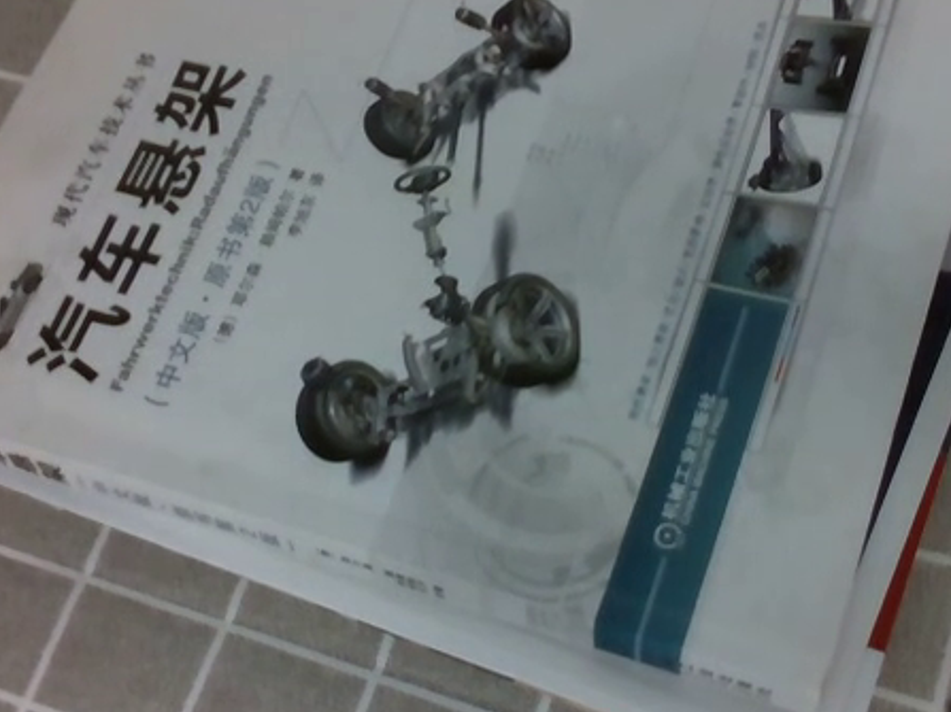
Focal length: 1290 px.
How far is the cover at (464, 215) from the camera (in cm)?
36.3
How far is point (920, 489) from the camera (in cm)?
31.2
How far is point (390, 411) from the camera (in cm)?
32.5
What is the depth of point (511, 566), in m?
0.31
